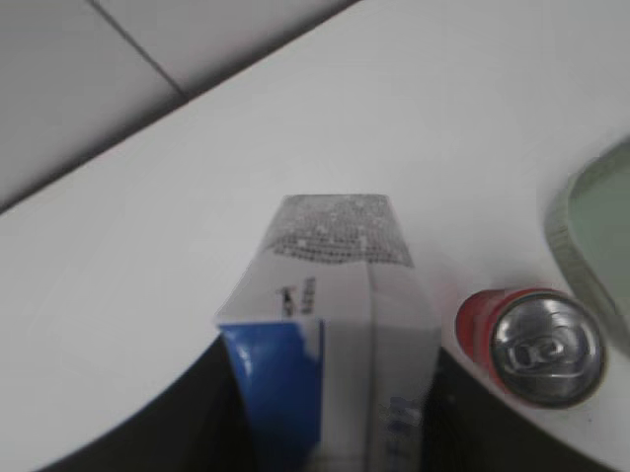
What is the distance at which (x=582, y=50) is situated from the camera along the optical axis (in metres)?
0.384

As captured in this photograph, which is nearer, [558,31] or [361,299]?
[361,299]

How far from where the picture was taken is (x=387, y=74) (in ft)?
1.347

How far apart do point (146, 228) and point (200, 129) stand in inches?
3.97

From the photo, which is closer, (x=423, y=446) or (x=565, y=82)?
(x=423, y=446)

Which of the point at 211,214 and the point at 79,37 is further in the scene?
the point at 211,214

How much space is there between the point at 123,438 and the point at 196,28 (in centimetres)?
37.2

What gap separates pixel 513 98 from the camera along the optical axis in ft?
1.277

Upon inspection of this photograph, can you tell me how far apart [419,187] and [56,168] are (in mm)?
333

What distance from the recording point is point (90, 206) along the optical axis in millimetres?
447

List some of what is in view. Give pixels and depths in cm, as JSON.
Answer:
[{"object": "basket", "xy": [591, 246], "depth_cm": 36.1}, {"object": "milk", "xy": [335, 354], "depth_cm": 7.8}]

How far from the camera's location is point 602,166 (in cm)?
35.2

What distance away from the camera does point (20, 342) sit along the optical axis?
0.444 m

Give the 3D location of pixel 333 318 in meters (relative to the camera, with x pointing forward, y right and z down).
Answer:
(0.077, 0.003, 0.013)

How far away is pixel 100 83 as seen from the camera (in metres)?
0.383

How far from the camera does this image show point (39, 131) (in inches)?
15.62

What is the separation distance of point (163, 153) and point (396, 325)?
400 mm

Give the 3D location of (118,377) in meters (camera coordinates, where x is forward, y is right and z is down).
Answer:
(0.423, -0.168, 0.121)
